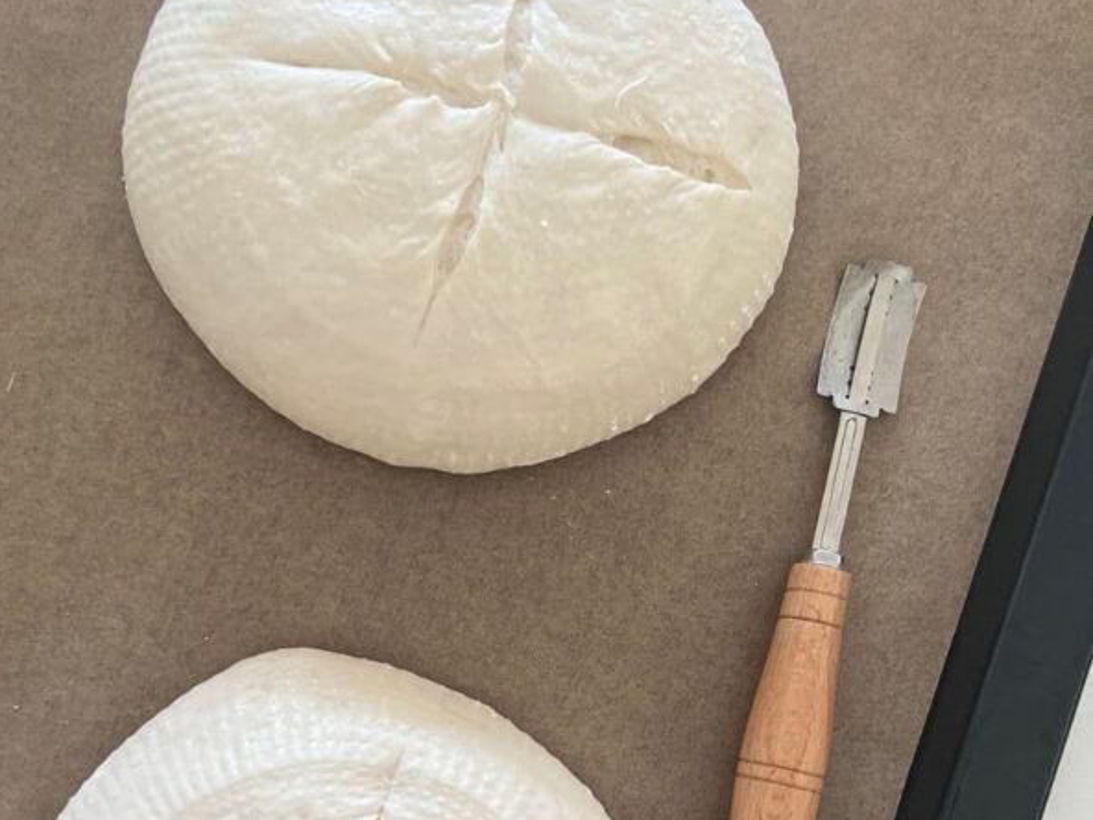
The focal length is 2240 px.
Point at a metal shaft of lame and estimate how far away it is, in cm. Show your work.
Position in the image: (839, 490)
Endpoints: (824, 564), (853, 414)
Apparent span = √((853 − 824)² + (564 − 414)²) = 153 px
True span ≈ 4.2 cm
Depth = focal length × true span ÷ apparent span = 2240 × 4.2 ÷ 153 = 61.5 cm
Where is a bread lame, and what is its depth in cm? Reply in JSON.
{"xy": [807, 638], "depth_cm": 61.1}
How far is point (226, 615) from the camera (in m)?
0.627
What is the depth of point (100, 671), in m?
0.625
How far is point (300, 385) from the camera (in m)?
0.601
